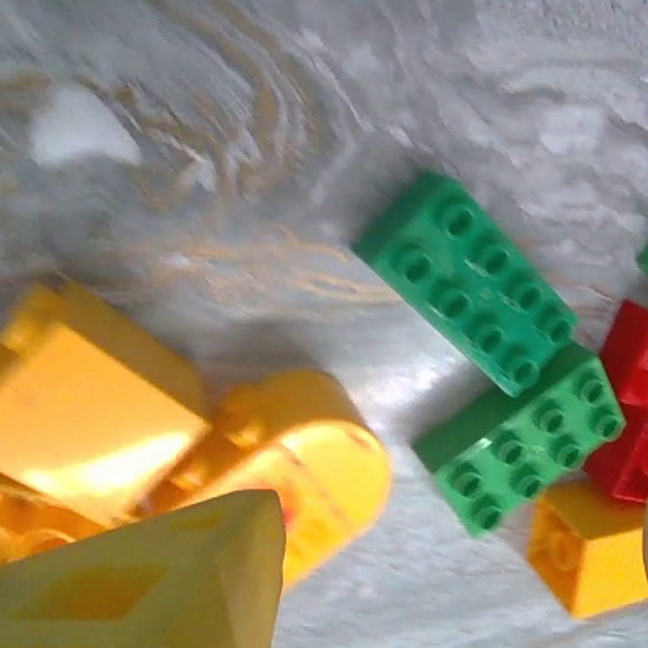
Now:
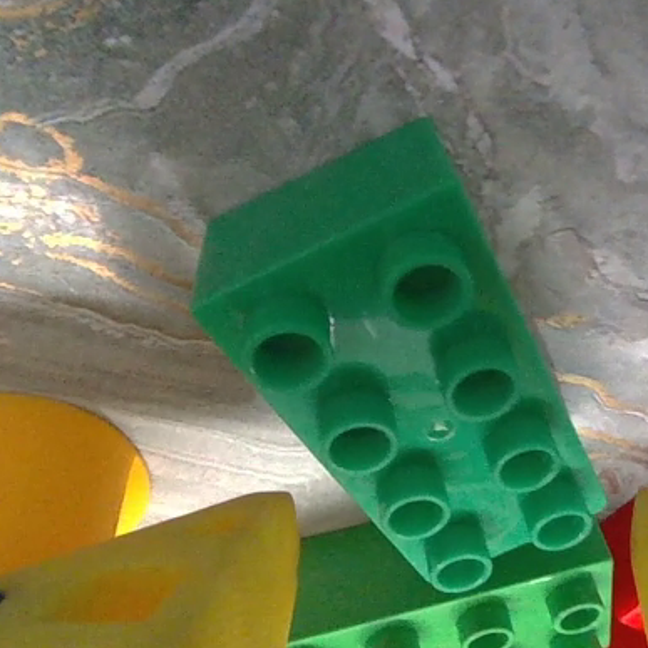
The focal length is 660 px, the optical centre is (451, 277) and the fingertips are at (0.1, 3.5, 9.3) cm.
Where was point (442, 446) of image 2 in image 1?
[492, 306]
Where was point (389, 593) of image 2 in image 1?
[494, 418]
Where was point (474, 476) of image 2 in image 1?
[512, 319]
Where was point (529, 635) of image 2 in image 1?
[575, 424]
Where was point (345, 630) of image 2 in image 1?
[478, 442]
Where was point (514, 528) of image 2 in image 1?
[540, 346]
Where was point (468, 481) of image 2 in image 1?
[510, 323]
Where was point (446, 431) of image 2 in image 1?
[490, 298]
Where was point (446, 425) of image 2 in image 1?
[489, 295]
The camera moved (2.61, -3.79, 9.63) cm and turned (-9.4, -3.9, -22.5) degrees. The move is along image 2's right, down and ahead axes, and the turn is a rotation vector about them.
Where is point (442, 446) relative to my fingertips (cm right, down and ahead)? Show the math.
Same point in image 1: (492, 306)
Lens distortion: small
Corrected for the turn = (492, 306) rotated by (9.4, 3.9, 22.5) degrees = (543, 222)
Shift in y = 222 − 446 = -224 px
Pixels from centre = 222 − 277 = -55 px
Depth = (focal length × move down − pixels from centre × move ahead) ÷ shift = (660 × (-3.79) − (-55) × 9.63) ÷ (-224) = (-2501.4 − (-529.65)) ÷ (-224) = -1971.75 ÷ (-224) = 8.8 cm
Right of the camera = (x − centre x) × depth ÷ focal length = (442 − 451) × 8.8 ÷ 660 = -0.1 cm
Down from the camera = (y − centre y) × depth ÷ focal length = (446 − 277) × 8.8 ÷ 660 = 2.3 cm
From the fingertips = (right, down, depth) − fingertips = (-0.1, 2.3, 8.8) − (0.1, 3.5, 9.3) = (-0.2, -1.2, -0.5) cm
Between the fingers? maybe
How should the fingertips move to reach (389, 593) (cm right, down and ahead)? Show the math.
Same point in image 1: (494, 418)
Lens distortion: small
Corrected for the turn = (494, 418) rotated by (9.4, 3.9, 22.5) degrees = (501, 325)
Shift in y = 325 − 593 = -268 px
Pixels from centre = 325 − 277 = 48 px
Depth = (focal length × move down − pixels from centre × move ahead) ÷ shift = (660 × (-3.79) − 48 × 9.63) ÷ (-268) = (-2501.4 − 462.24) ÷ (-268) = -2963.64 ÷ (-268) = 11.1 cm
Right of the camera = (x − centre x) × depth ÷ focal length = (389 − 451) × 11.1 ÷ 660 = -1.0 cm
Down from the camera = (y − centre y) × depth ÷ focal length = (593 − 277) × 11.1 ÷ 660 = 5.3 cm
From the fingertips = (right, down, depth) − fingertips = (-1.0, 5.3, 11.1) − (0.1, 3.5, 9.3) = (-1.1, 1.8, 1.8) cm
Between the fingers? no
